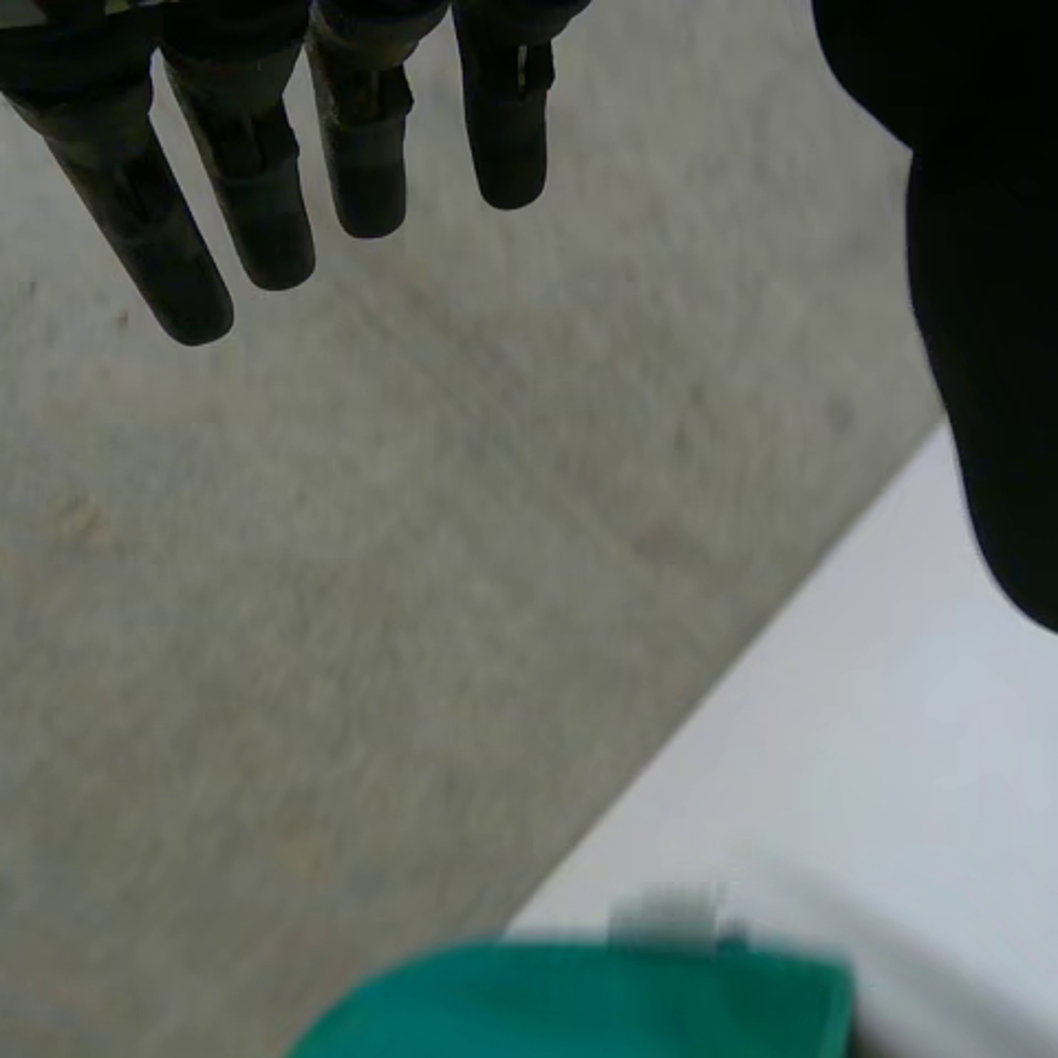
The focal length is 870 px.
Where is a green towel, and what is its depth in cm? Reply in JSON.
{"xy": [481, 1001], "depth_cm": 32.9}
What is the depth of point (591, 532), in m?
0.654
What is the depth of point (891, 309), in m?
0.720
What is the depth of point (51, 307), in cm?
57.9
